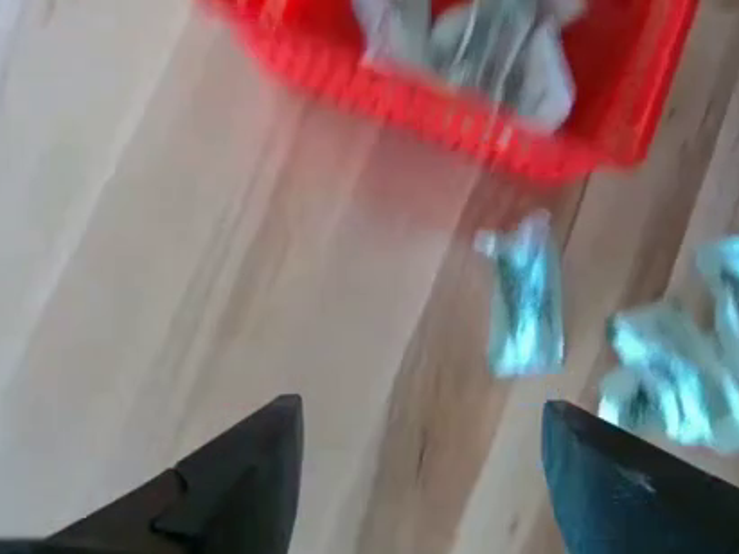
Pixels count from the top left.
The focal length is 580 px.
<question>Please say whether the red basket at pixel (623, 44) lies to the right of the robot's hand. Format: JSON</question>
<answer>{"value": true}</answer>
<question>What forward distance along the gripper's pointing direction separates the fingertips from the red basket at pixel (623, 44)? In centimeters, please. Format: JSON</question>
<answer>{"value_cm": 15.4}</answer>
